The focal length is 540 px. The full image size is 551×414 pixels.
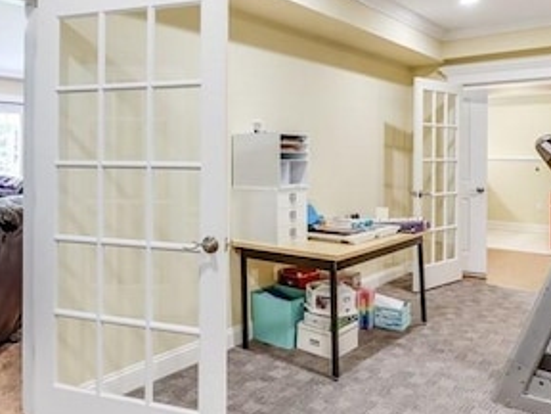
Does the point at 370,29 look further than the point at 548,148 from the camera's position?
Yes

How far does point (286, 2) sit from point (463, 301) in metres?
3.13

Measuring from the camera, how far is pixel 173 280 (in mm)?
2543

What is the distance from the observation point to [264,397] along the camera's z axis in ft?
9.83

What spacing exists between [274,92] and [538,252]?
5.70m

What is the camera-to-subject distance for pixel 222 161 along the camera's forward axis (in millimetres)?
2141

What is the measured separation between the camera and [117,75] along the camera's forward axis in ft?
7.75

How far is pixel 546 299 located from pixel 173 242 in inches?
76.4

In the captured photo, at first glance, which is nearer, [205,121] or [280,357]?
[205,121]

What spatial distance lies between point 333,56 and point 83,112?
2.89 m

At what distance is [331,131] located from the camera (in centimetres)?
476

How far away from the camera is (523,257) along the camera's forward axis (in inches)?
309

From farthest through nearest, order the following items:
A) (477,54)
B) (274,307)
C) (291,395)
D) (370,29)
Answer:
(477,54) → (370,29) → (274,307) → (291,395)

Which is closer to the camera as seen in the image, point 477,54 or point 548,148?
point 548,148

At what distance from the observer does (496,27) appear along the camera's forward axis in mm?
5678

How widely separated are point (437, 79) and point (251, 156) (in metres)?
3.20

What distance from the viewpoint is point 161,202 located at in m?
2.41

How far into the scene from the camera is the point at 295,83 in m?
4.26

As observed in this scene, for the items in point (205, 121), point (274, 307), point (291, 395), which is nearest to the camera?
point (205, 121)

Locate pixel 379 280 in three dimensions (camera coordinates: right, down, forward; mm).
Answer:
(904, 666, 5500)

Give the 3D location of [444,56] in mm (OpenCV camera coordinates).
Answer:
(1669, -1571, 5975)

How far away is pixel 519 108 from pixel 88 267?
7790 millimetres

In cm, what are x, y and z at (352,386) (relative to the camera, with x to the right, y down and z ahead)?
(38, 97, 326)
